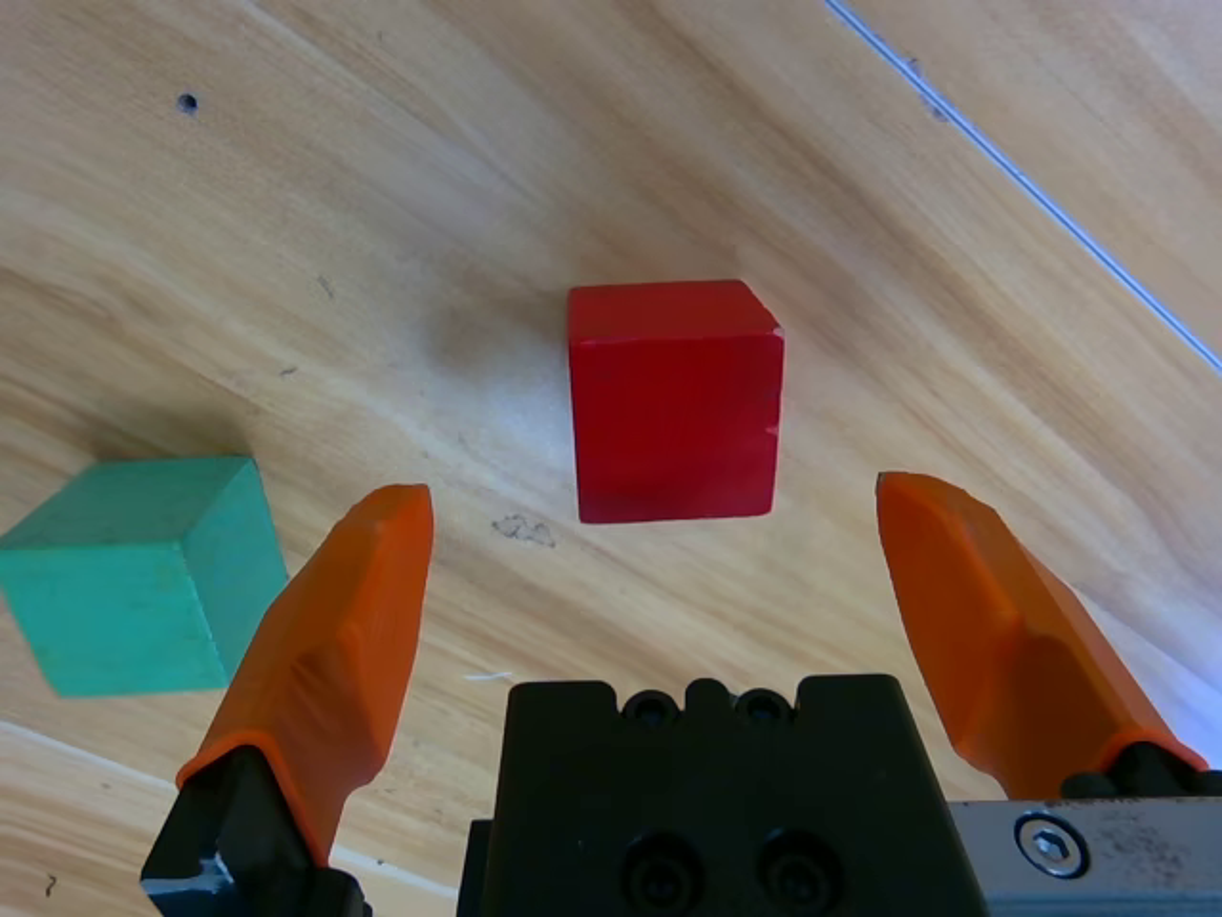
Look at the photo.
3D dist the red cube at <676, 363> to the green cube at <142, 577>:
0.119 meters
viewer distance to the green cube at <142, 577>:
0.156 meters
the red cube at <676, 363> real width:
0.039 meters
